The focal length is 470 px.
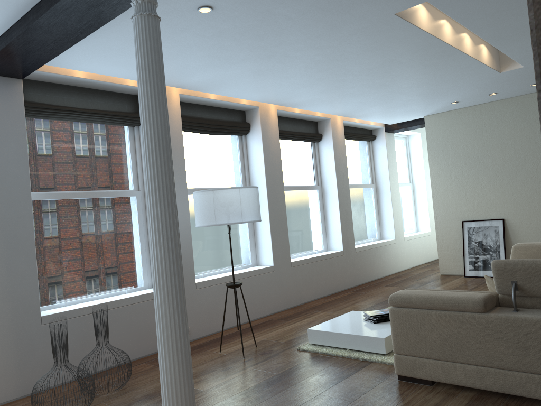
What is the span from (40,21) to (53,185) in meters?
2.09

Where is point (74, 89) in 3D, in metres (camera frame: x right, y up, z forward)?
(-2.12, 1.23, 5.06)

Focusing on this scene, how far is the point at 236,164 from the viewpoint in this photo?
6.92 metres

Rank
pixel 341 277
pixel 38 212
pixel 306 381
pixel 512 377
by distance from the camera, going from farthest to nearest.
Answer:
pixel 341 277, pixel 38 212, pixel 306 381, pixel 512 377

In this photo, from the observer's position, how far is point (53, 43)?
3.62m

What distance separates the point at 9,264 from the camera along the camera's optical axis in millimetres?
4178

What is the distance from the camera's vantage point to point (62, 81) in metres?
4.89

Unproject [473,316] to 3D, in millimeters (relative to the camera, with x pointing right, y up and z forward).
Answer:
(1445, -808, 3342)

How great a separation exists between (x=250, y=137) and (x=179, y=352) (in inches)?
188

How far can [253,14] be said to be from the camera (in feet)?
12.0

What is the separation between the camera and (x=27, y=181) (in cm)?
435

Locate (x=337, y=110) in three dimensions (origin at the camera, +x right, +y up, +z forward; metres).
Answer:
(1.09, 1.50, 7.57)

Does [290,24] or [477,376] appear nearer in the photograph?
[477,376]

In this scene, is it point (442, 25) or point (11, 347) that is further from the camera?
point (442, 25)

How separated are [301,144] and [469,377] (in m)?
5.36

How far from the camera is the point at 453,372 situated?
3450 mm

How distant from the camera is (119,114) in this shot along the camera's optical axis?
17.5 ft

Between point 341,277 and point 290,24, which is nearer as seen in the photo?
point 290,24

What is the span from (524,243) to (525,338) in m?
3.84

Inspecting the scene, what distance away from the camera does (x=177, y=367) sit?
2.56 m

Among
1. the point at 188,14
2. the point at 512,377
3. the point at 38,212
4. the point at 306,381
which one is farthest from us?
the point at 38,212

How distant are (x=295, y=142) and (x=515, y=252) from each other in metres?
3.75

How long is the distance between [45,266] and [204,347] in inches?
74.9
